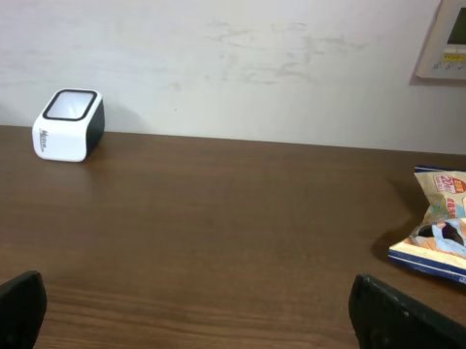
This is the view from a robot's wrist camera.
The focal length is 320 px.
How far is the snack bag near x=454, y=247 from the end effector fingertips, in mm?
359 mm.

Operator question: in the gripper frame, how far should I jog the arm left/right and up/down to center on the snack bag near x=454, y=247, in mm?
Right: 269 mm, down: 135 mm.

